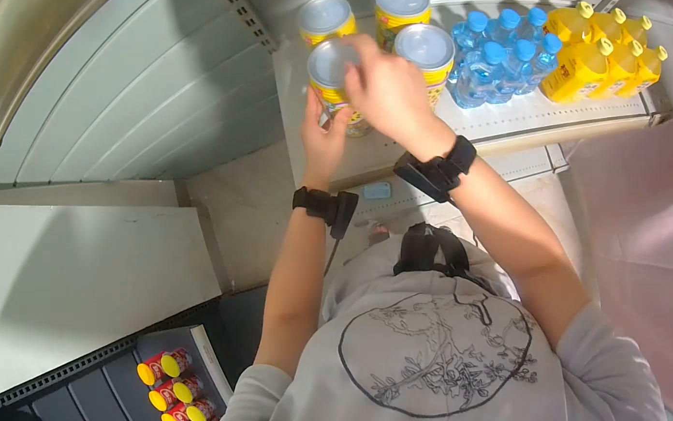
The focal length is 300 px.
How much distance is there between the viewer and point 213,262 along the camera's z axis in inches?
55.14

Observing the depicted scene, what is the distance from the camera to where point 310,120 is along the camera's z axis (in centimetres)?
40.1

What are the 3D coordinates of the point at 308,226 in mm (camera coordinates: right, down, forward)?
(-36, 20, 380)

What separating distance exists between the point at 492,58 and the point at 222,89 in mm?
674

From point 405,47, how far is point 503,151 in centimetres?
33.8

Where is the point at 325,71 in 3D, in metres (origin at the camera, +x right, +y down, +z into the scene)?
(-0.017, -0.174, 0.346)

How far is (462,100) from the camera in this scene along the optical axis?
0.49 meters

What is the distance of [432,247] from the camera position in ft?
1.30

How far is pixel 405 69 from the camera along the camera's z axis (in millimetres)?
252

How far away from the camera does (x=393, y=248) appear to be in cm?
41.0

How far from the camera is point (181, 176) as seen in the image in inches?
50.61

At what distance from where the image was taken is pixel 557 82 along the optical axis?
1.351 feet

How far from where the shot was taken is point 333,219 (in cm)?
41.7

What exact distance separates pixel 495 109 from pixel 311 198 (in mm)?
390

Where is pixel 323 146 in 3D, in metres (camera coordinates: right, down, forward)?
(-0.019, -0.087, 0.398)
